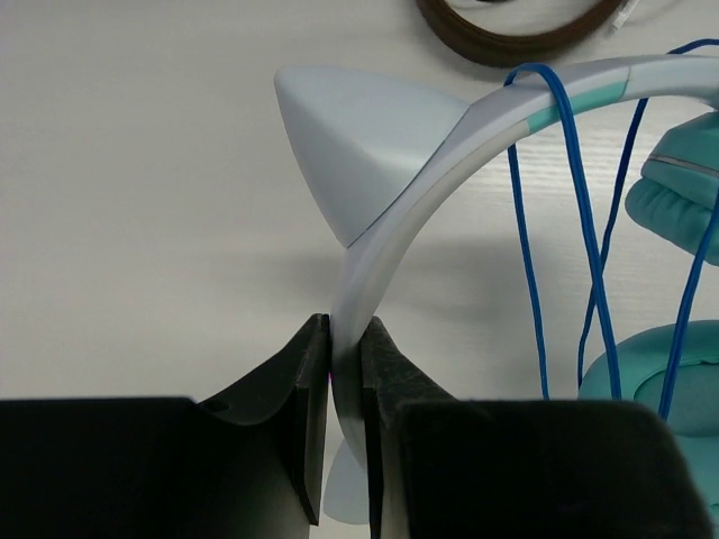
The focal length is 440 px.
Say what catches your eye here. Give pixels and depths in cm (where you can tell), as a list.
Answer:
- thin blue cable [593, 258]
- white headband [393, 213]: 10.6 cm

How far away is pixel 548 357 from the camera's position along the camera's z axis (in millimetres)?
303

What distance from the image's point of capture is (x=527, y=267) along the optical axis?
0.299 m

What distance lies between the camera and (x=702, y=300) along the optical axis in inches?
11.36

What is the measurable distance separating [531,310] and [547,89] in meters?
0.227

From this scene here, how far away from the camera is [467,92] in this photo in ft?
0.986

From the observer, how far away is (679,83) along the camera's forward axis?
9.9 centimetres

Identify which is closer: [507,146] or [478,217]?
[507,146]

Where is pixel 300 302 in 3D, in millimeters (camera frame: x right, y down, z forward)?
(-45, 20, 322)

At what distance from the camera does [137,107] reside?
329mm

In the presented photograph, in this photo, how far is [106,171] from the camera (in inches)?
13.15

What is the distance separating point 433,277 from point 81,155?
0.284m

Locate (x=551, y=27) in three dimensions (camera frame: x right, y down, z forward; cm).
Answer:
(12.6, -16.6, 29.1)

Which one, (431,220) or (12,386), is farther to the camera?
(12,386)

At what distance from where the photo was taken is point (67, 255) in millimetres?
341

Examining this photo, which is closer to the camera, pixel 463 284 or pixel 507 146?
pixel 507 146

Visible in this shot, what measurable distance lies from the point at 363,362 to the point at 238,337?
0.810 ft

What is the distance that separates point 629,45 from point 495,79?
3.46 inches
